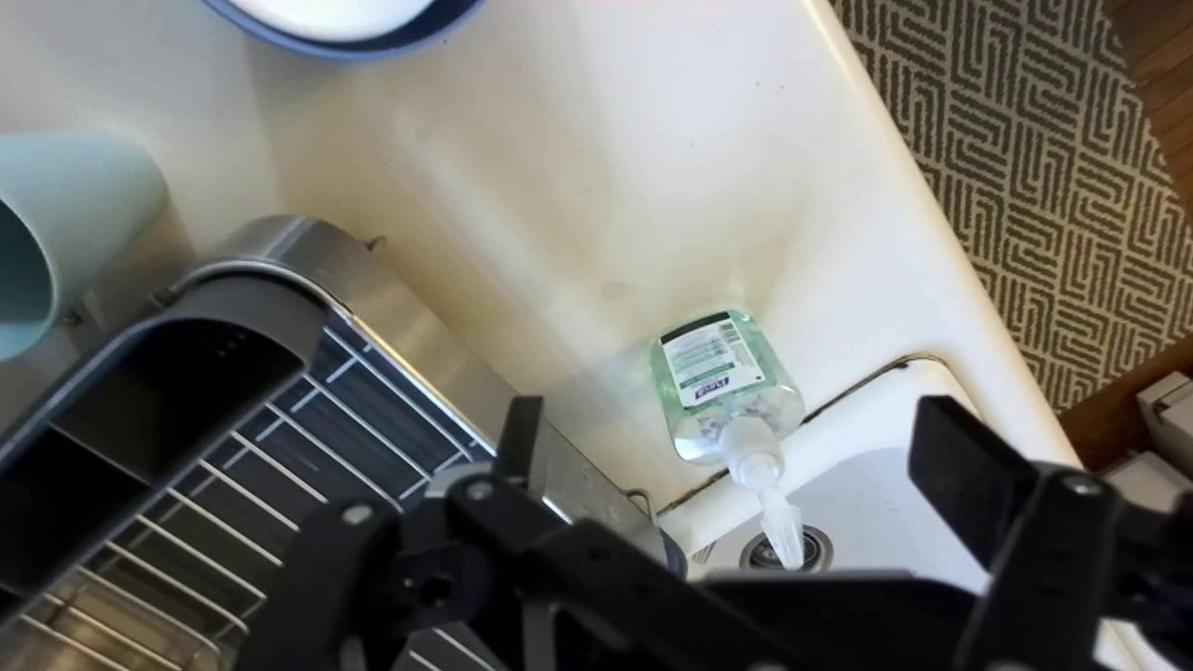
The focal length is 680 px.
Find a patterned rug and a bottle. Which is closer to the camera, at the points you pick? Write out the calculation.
Patterned rug: at (995, 71), depth ~ 133.0 cm
Bottle: at (731, 397), depth ~ 36.5 cm
Comparison: 36.5 < 133.0
Answer: bottle
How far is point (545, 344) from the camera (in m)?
0.450
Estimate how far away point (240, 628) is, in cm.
48.3
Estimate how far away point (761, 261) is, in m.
0.433
